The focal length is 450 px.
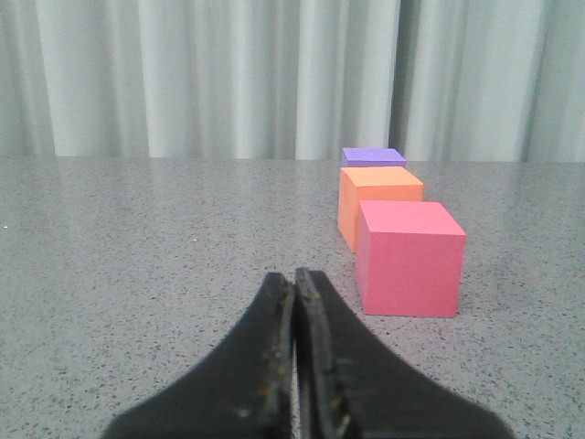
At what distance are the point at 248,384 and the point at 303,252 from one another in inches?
12.89

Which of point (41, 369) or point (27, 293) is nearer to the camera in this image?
point (41, 369)

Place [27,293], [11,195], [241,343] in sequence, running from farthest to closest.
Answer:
[11,195], [27,293], [241,343]

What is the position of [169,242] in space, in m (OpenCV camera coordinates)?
(-0.111, 0.037, 0.405)

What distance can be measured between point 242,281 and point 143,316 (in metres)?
0.077

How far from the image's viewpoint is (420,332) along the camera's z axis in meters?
0.288

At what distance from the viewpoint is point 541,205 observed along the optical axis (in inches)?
20.54

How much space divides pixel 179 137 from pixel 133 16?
18.1 cm

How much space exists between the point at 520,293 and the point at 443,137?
1.381 ft

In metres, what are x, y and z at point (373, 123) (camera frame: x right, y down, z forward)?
(0.121, -0.118, 0.680)

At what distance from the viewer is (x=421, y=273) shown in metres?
0.294

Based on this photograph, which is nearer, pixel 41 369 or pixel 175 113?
pixel 41 369

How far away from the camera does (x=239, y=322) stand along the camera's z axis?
8.7cm

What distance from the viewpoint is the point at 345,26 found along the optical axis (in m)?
0.650

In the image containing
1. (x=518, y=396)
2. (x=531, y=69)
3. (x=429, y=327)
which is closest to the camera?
(x=518, y=396)

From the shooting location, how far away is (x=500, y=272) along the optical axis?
366 millimetres

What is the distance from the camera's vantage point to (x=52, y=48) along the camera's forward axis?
2.103 feet

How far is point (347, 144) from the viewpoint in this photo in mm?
710

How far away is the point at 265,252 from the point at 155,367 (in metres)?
0.154

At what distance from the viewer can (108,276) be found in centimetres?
34.7

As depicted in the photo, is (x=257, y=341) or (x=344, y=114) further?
(x=344, y=114)

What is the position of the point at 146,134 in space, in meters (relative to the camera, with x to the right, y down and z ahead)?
(-0.229, -0.104, 0.708)

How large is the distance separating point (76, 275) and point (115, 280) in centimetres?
3.3
